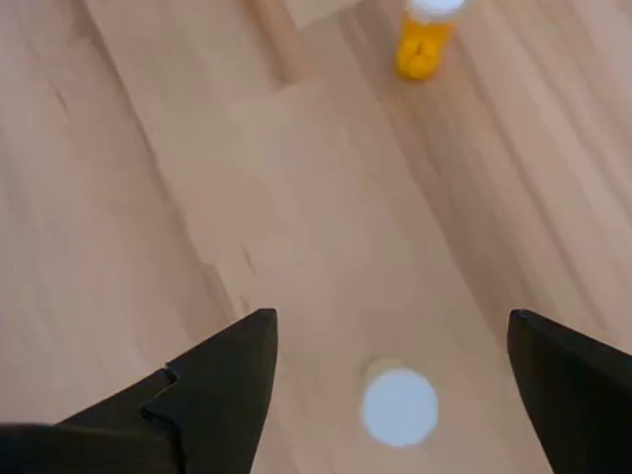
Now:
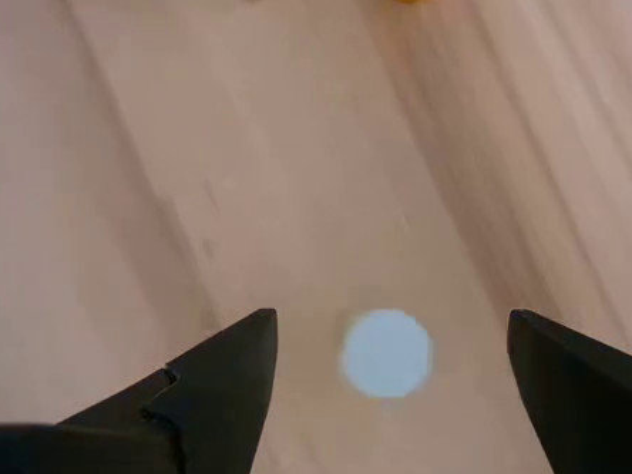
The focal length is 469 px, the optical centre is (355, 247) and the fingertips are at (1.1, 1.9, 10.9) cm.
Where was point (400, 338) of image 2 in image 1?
[412, 395]
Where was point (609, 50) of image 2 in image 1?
[607, 113]
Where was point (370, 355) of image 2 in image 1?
[386, 409]
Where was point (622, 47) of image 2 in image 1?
[619, 110]
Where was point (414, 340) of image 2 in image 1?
[423, 399]
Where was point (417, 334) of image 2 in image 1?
[427, 391]
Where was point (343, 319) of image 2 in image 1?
[363, 375]
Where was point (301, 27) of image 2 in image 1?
[323, 106]
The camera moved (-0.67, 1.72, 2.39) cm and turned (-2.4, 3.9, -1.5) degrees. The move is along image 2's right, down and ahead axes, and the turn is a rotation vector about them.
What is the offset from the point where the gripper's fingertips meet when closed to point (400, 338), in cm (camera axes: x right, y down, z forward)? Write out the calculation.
Same point in image 1: (412, 395)
Lens distortion: small
Corrected for the turn = (412, 395) rotated by (2.4, -3.9, 1.5) degrees = (376, 374)
Parallax in y = 374 - 338 = 36 px
Pixels from centre = 374 - 247 = 127 px
Depth = (focal length * move down - pixels from centre * move ahead) / parallax = (469 * 1.72 - 127 * 2.39) / 36 = (806.68 - 303.53) / 36 = 503.15 / 36 = 14.0 cm
Right of the camera = (x - centre x) * depth / focal length = (400 - 355) * 14.0 / 469 = 1.3 cm
Down from the camera = (y - centre y) * depth / focal length = (338 - 247) * 14.0 / 469 = 2.7 cm
From the fingertips = (right, down, depth) - fingertips = (1.3, 2.7, 14.0) - (1.1, 1.9, 10.9) = (0.2, 0.8, 3.1) cm
Would closing now pinch that exact spot? no
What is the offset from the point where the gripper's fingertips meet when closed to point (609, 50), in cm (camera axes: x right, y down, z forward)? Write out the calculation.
Same point in image 1: (607, 113)
Lens distortion: small
Corrected for the turn = (607, 113) rotated by (2.4, -3.9, 1.5) degrees = (574, 103)
Parallax in y = 103 - 50 = 53 px
Pixels from centre = 103 - 247 = -144 px
Depth = (focal length * move down - pixels from centre * move ahead) / parallax = (469 * 1.72 - (-144) * 2.39) / 53 = (806.68 - (-344.16)) / 53 = 1150.84 / 53 = 21.7 cm
Right of the camera: about 11.9 cm
Down from the camera: about -9.3 cm
From the fingertips = (right, down, depth) - fingertips = (11.9, -9.3, 21.7) - (1.1, 1.9, 10.9) = (10.8, -11.2, 10.8) cm
Would closing now pinch that exact spot? no
